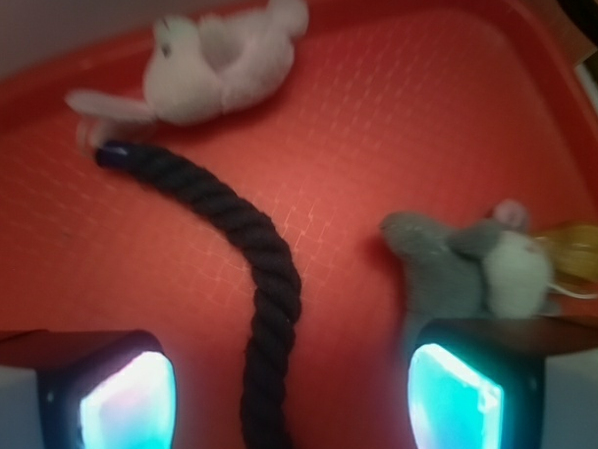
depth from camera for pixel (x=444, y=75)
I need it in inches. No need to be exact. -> The camera sees pixel (x=444, y=75) at a depth of 7 in.
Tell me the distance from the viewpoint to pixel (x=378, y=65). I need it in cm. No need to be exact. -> The distance between the lens and pixel (x=378, y=65) is 17 cm.
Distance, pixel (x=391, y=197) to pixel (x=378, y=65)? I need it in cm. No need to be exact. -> Pixel (x=391, y=197) and pixel (x=378, y=65) are 7 cm apart.
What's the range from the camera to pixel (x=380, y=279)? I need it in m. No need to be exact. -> In this image, the depth of pixel (x=380, y=279) is roughly 0.14 m.
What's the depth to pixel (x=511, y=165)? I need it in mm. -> Pixel (x=511, y=165) appears at a camera distance of 163 mm.
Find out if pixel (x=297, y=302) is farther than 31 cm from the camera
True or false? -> false
